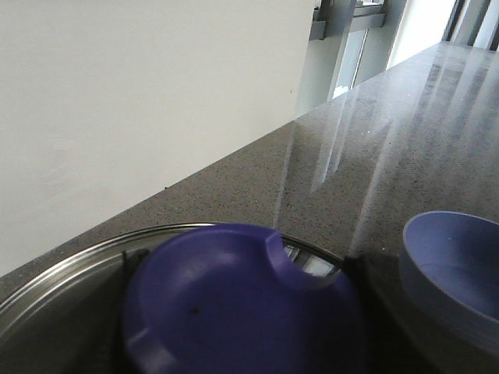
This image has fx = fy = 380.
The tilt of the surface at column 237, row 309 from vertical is 84°.
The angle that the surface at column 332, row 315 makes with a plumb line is 53°.
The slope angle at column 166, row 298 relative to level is 27°.
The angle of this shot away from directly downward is 58°.
